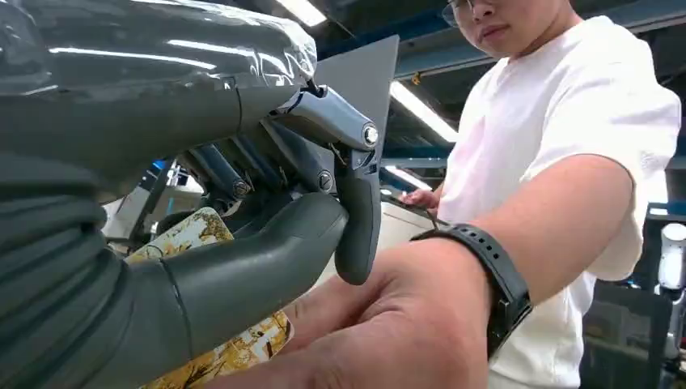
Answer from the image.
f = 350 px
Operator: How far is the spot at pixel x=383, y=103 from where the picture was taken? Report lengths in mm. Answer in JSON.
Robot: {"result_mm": 558}
